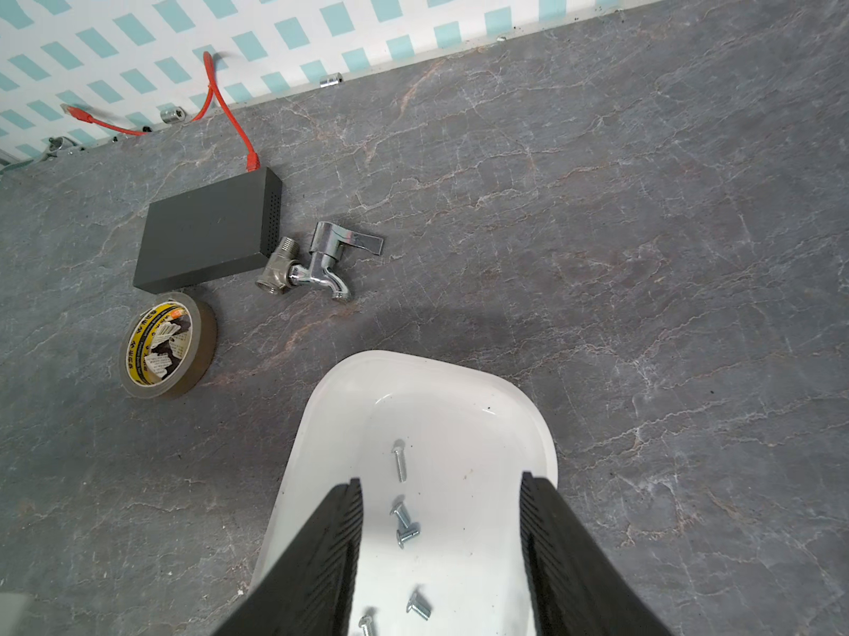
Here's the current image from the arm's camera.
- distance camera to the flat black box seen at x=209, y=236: 37.9 centimetres
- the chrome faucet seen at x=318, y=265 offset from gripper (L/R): left by 11.6 centimetres
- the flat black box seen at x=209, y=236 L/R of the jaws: left
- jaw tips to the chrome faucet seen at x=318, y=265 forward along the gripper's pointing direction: 25.0 centimetres
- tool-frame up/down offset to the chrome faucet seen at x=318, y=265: down by 2.8 centimetres
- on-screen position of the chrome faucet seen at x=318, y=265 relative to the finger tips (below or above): above
